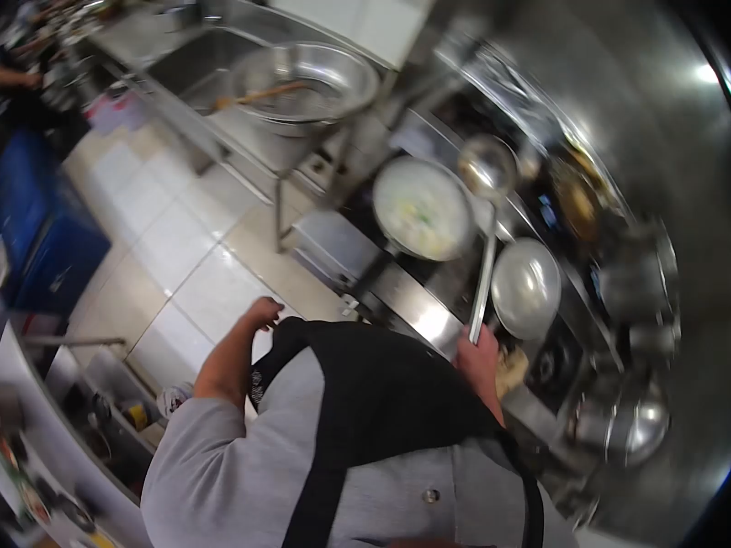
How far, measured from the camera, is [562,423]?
828 millimetres

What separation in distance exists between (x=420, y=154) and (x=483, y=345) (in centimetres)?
64.7

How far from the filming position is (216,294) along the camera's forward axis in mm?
1191

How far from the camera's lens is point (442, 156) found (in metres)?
0.842

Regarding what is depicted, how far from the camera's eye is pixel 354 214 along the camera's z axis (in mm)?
712

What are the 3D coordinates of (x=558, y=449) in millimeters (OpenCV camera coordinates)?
(844, 749, 812)

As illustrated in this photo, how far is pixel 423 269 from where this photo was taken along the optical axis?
0.714 meters

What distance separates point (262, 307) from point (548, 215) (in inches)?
38.69

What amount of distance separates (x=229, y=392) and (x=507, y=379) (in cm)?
74.7

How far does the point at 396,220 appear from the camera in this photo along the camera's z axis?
0.675m

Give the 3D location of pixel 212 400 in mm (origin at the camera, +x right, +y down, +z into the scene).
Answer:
(-184, 157, 282)

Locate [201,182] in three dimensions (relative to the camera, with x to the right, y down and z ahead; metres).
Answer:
(-0.922, -0.517, 1.333)

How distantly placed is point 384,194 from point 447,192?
0.189 m

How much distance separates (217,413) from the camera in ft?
0.808

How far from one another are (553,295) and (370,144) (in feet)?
2.563

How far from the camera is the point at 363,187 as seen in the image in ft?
2.375

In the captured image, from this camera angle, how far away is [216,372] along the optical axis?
0.355 m
